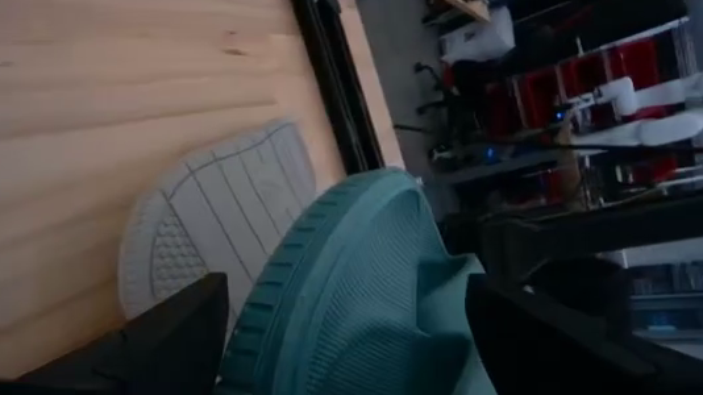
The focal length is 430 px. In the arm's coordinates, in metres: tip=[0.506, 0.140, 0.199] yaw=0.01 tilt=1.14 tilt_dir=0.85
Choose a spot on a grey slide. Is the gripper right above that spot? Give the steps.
Grey slide: at (217, 212)
Going straight down, the gripper lands at: (4, 347)
Offset right in the image ≈ 0.069 m
Offset up in the image ≈ 0.081 m
Image right, in the arm's axes = (cos(yaw), sin(yaw)) = (cos(0.01), sin(0.01)) = (1.000, 0.010)
Image up, in the arm's axes = (-sin(yaw), cos(yaw)) = (-0.010, 1.000)
Move = offset right × image right + offset up × image up = 0.069 × (1.000, 0.010) + 0.081 × (-0.010, 1.000) = (0.068, 0.082) m
Target = tip + move = (0.506, 0.140) + (0.068, 0.082) = (0.574, 0.222) m
Length of the move = √(0.068² + 0.082²) = 0.107 m
Lined up (within 0.02 m)? 0.107 ≥ 0.02, so no
